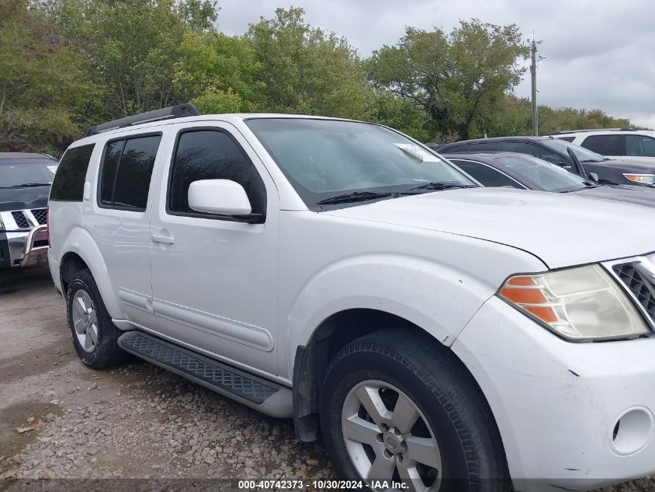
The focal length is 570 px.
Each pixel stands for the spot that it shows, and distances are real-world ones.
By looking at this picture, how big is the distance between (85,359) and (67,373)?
16 centimetres

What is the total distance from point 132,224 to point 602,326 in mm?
2907

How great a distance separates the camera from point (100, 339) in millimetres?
4272

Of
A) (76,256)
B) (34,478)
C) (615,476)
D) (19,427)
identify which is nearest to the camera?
(615,476)

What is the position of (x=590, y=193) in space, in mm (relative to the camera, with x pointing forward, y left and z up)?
(6264, -2893, 571)

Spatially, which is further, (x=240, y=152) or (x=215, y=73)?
(x=215, y=73)

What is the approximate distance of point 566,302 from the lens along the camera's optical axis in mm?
1909

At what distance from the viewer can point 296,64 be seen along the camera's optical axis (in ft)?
71.4

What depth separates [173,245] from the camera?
3359 mm

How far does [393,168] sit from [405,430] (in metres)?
1.60

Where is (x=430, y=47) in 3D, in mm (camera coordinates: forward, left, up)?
(32817, -5916, 11384)

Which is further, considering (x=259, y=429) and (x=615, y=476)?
(x=259, y=429)

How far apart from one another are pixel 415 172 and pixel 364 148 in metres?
0.34

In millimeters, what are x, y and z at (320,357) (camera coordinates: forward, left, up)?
(2660, 34, -521)

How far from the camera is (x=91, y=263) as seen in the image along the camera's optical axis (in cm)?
422

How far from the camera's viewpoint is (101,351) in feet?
14.0

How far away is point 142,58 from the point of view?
24620 millimetres

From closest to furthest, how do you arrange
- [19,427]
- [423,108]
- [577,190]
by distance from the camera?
[19,427] < [577,190] < [423,108]

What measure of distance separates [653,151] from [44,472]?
12.4m

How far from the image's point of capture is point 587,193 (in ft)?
20.6

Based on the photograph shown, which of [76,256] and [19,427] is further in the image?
[76,256]

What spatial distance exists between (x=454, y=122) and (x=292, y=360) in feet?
108

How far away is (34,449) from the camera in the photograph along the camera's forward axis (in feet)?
10.7
